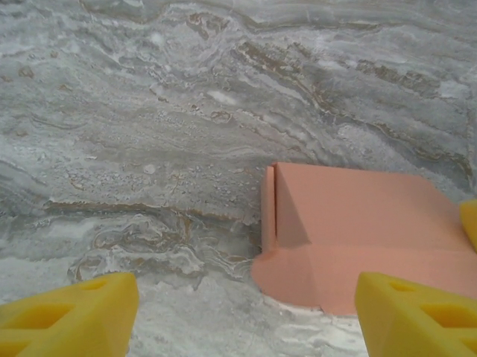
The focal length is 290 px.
fingertip distance (the narrow strip at pixel (268, 208)) = 13.8 cm
the box at pixel (358, 230) depth along approach from the fingertips = 8.2 cm
fingertip-to-box at pixel (358, 230) lateral offset = Right: 7.0 cm
